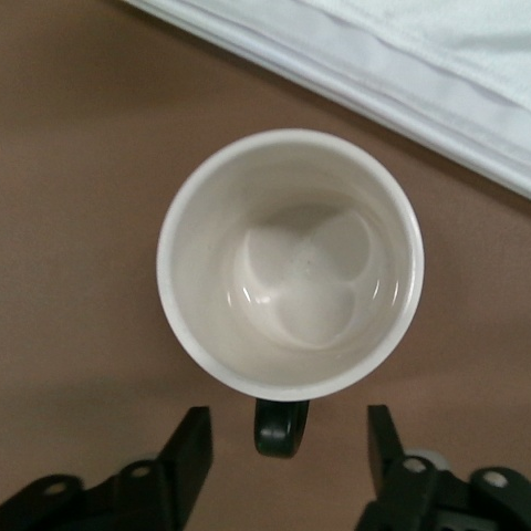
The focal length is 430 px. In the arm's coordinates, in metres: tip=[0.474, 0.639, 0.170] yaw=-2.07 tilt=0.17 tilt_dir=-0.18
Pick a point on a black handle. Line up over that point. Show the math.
Black handle: at (282, 431)
Spot straight below the gripper: (296, 405)
Offset right in the image ~ -0.010 m
Offset up in the image ~ -0.021 m
Image right, in the arm's axes = (cos(yaw), sin(yaw)) = (cos(-2.07), sin(-2.07)) = (-0.479, -0.878)
Image up, in the arm's axes = (-sin(yaw), cos(yaw)) = (0.878, -0.479)
Move = offset right * image right + offset up * image up = -0.010 * (-0.479, -0.878) + (-0.021) * (0.878, -0.479) = (-0.014, 0.019) m
Target = tip + move = (0.474, 0.639) + (-0.014, 0.019) = (0.460, 0.658) m
Distance to move = sqrt((-0.014)**2 + 0.019**2) = 0.024 m
Lined up to begin with (within 0.02 m)? 0.024 >= 0.02, so no
